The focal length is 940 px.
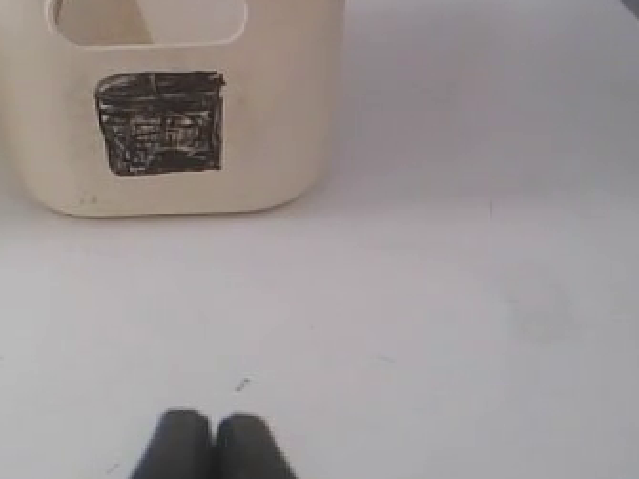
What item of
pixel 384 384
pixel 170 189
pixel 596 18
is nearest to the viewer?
pixel 384 384

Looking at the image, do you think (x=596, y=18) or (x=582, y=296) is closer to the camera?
(x=582, y=296)

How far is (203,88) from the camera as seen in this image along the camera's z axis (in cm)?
38.9

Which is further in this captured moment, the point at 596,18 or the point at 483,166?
the point at 596,18

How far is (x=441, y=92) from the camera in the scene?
0.549 m

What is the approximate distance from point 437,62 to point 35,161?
265mm

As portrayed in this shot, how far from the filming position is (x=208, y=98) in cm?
39.3

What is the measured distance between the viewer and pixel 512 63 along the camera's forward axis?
0.576 meters

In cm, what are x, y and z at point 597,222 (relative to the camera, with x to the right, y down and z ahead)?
(12.4, -0.8, 44.3)

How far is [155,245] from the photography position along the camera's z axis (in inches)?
17.00

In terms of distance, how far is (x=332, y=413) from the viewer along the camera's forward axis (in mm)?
346

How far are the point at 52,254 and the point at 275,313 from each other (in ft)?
0.374

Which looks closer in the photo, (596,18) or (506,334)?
(506,334)

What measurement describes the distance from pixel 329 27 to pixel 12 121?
0.148m

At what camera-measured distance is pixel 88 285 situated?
16.04 inches

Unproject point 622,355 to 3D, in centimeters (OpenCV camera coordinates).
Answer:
(11.2, 4.3, 37.1)

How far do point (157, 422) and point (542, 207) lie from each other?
21.3 cm

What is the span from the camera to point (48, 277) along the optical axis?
413 millimetres

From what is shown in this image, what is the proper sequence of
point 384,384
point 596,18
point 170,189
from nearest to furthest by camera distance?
point 384,384, point 170,189, point 596,18

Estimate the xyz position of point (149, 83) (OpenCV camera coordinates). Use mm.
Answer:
(-70, -65, 384)

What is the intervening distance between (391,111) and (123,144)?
17.9 cm

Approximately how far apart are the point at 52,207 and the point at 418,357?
0.195 metres

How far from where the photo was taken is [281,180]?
439 millimetres
